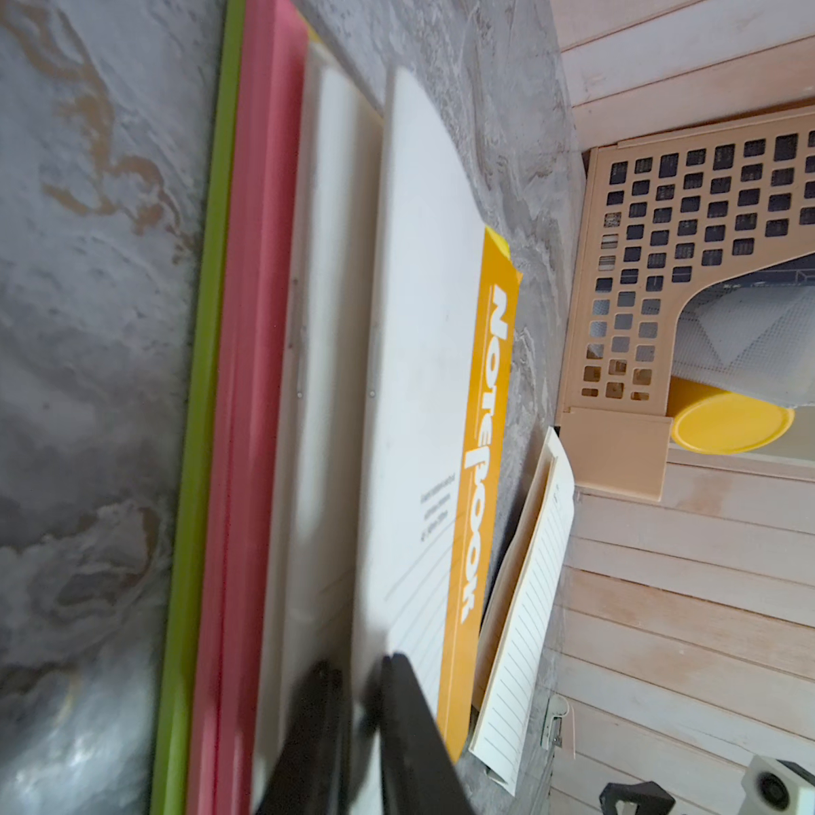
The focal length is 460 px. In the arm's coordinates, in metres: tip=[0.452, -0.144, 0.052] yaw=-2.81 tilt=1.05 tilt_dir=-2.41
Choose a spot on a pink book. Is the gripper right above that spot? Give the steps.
Pink book: at (268, 114)
Spot straight below the gripper: (244, 624)
Offset right in the picture ≈ -0.009 m, ignoring height (the point only appears right of the landing spot because of the viewpoint)
Offset up in the picture ≈ 0.103 m
Picture right, in the arm's axes = (cos(yaw), sin(yaw)) = (cos(-2.81), sin(-2.81)) = (-0.946, -0.326)
Picture up, in the arm's axes = (-sin(yaw), cos(yaw)) = (0.326, -0.946)
Move = offset right × picture right + offset up × picture up = -0.009 × (-0.946, -0.326) + 0.103 × (0.326, -0.946) = (0.042, -0.095) m
Target = tip + move = (0.452, -0.144) + (0.042, -0.095) = (0.494, -0.239) m
Length of the move = √(0.042² + (-0.095)²) = 0.104 m
Lined up (within 0.02 m)? 0.104 ≥ 0.02, so no
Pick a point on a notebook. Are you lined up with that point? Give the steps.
Notebook: at (521, 601)
Spot straight below the gripper: (244, 624)
Offset right in the picture ≈ 0.234 m
Offset up in the picture ≈ -0.095 m, ignoring height (the point only appears above the landing spot because of the viewpoint)
Picture right, in the arm's axes = (cos(yaw), sin(yaw)) = (cos(-2.81), sin(-2.81)) = (-0.946, -0.326)
Picture up, in the arm's axes = (-sin(yaw), cos(yaw)) = (0.326, -0.946)
Move = offset right × picture right + offset up × picture up = 0.234 × (-0.946, -0.326) + (-0.095) × (0.326, -0.946) = (-0.252, 0.014) m
Target = tip + move = (0.452, -0.144) + (-0.252, 0.014) = (0.200, -0.130) m
Length of the move = √((-0.252)² + 0.014²) = 0.252 m
Lined up (within 0.02 m)? 0.252 ≥ 0.02, so no
